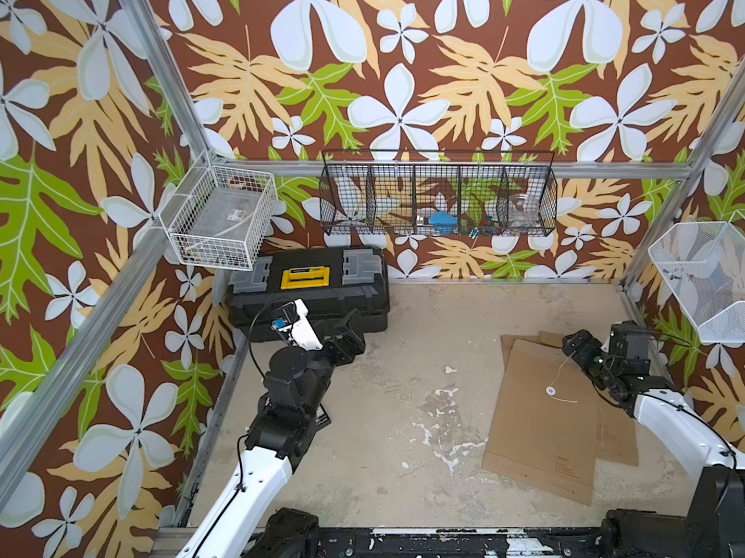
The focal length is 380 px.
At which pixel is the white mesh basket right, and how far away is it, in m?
(707, 265), 0.905 m
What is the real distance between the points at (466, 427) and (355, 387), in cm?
30.0
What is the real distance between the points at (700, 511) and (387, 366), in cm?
73.2
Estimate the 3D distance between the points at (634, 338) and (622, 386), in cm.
9.0
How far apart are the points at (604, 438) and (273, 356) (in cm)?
76.2
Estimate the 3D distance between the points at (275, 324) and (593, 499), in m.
0.74
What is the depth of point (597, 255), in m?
1.20
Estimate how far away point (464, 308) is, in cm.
117.0
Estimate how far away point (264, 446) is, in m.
0.53
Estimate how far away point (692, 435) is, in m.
0.51
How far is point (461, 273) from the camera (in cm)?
125.3
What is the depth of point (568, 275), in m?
1.25
